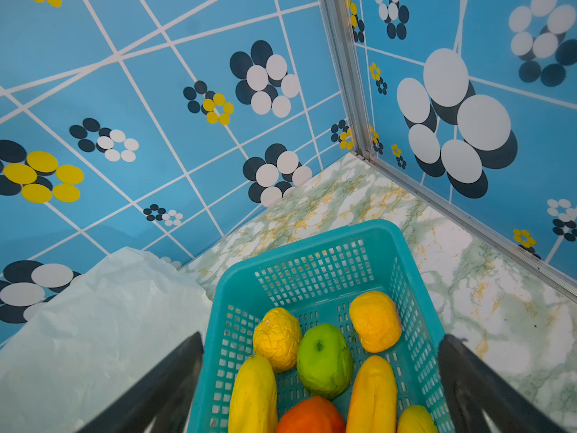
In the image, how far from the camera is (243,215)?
60.9 cm

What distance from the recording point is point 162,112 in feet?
1.453

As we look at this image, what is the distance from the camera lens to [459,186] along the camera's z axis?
1.312 feet

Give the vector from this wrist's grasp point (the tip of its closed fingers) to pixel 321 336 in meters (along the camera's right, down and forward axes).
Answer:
(0.030, 0.084, 0.190)

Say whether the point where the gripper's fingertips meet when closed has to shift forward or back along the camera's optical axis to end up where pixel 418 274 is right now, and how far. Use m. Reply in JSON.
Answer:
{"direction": "forward", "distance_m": 0.150}

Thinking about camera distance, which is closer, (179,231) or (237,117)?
(237,117)

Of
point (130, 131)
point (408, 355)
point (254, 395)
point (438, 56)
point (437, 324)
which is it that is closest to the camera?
point (437, 324)

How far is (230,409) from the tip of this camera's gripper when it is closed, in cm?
22.6

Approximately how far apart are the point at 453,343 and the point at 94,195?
568 mm

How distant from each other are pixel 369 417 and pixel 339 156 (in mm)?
513

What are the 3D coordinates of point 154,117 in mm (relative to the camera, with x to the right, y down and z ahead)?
(-226, -160, 442)

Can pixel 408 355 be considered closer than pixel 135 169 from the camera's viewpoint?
Yes

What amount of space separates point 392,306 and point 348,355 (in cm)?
7.6

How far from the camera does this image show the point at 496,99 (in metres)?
0.269

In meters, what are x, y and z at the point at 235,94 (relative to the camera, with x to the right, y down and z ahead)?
(-0.097, -0.216, 0.463)

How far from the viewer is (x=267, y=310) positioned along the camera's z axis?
38.4 centimetres

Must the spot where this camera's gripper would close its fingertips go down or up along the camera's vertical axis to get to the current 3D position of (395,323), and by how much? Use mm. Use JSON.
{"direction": "down", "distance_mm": 70}

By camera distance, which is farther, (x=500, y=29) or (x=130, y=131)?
(x=130, y=131)

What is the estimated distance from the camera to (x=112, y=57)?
1.267 ft

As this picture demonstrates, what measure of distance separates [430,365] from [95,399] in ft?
1.664

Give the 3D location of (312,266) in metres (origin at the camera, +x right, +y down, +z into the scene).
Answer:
(0.038, 0.067, 0.351)

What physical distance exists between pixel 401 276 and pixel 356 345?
0.115 metres

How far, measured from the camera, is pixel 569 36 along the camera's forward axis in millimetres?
184

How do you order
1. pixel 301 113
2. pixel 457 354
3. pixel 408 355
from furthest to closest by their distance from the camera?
pixel 301 113 → pixel 408 355 → pixel 457 354

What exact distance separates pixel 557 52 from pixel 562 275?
0.285 metres

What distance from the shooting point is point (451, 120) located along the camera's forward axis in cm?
34.6

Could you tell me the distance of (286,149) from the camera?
0.557 meters
